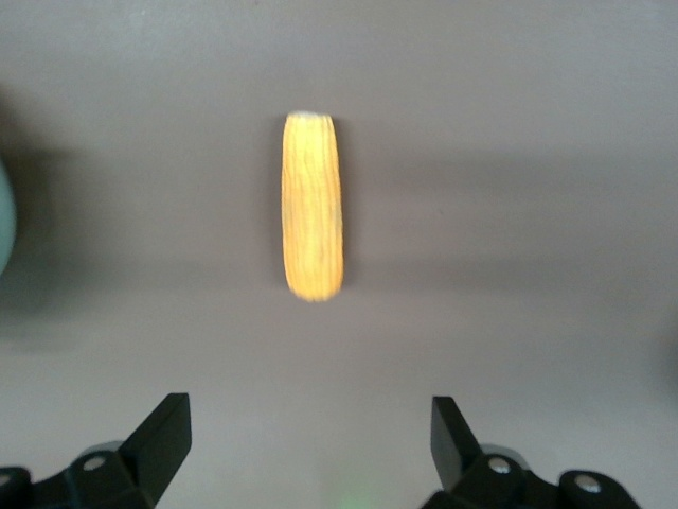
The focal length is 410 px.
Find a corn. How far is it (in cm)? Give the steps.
Position in the image: (314, 207)
Opposite edges: (308, 112), (315, 302)
Size in the image = sqrt((315 - 308)^2 + (302 - 112)^2) = 190 px
Real size: about 15.6 cm
Depth = focal length * real size / size in the image = 410 * 15.6 / 190 = 33.7 cm
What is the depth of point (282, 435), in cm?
47.8
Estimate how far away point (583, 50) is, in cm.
31.8
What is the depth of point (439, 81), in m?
0.327
